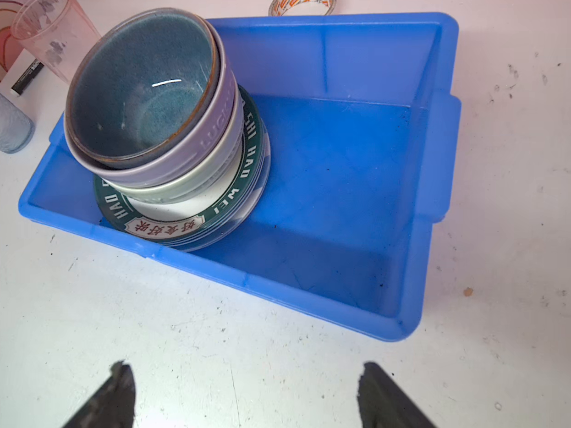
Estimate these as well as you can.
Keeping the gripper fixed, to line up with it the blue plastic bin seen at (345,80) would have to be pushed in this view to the left.
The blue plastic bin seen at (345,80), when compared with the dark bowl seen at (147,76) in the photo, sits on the right.
